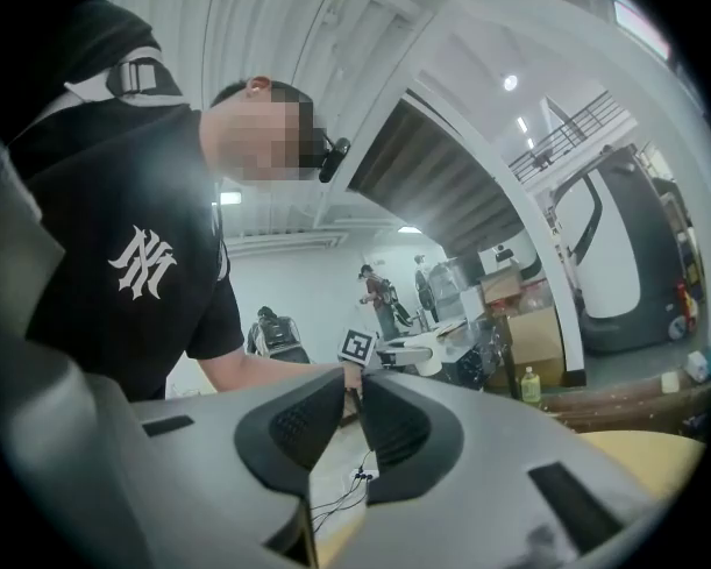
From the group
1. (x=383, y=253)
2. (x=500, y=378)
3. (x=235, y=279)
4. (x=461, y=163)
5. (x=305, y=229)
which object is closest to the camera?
(x=500, y=378)

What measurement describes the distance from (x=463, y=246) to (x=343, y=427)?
3.059 m

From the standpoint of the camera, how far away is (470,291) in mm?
1367

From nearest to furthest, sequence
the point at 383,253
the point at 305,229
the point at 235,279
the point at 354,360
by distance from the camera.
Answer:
1. the point at 354,360
2. the point at 235,279
3. the point at 305,229
4. the point at 383,253

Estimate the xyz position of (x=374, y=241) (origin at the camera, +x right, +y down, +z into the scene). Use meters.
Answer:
(0.428, -0.985, 3.927)

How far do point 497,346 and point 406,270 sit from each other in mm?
3627

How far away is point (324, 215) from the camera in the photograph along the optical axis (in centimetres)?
249.1

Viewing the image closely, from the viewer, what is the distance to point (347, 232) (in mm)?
3095

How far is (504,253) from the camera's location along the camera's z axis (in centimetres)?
125.6

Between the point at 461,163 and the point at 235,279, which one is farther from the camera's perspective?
the point at 235,279

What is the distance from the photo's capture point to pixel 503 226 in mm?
2025

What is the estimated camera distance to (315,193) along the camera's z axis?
2288mm

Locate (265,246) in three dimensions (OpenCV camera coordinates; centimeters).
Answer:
(-142.3, -60.8, 256.8)

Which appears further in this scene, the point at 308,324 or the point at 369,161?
the point at 308,324

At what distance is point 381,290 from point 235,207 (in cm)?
246.3

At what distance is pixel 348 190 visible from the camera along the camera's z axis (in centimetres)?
215.3

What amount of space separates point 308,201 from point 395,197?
124.1 cm

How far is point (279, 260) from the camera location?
284.4 centimetres

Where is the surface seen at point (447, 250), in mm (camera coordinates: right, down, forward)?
(1595, -580, 2816)

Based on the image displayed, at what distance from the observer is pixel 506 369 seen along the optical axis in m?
0.645

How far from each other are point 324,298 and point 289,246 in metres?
1.088

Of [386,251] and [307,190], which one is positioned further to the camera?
[386,251]

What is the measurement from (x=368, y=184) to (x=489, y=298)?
1.921 m
